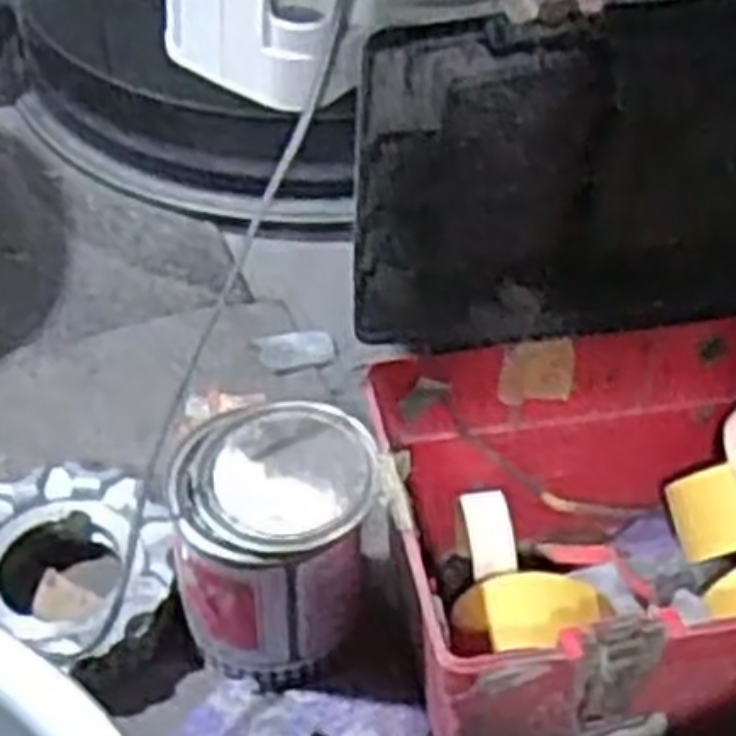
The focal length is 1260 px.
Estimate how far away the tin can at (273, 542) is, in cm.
70.8
